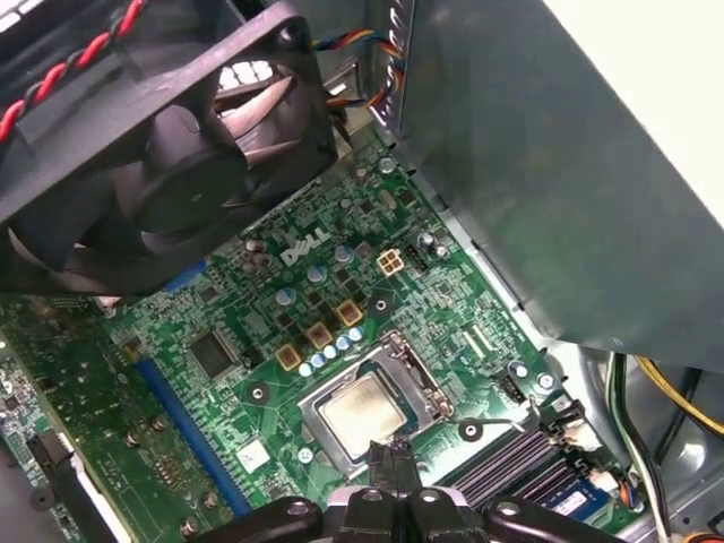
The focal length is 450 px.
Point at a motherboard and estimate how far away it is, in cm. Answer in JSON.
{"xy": [343, 327], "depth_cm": 22.2}
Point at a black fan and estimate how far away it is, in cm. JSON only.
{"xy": [139, 181], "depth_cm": 11.3}
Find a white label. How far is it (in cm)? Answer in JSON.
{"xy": [252, 457], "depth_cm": 22.0}
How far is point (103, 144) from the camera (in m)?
0.08
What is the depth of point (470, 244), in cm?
23.3
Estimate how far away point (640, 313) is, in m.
0.13
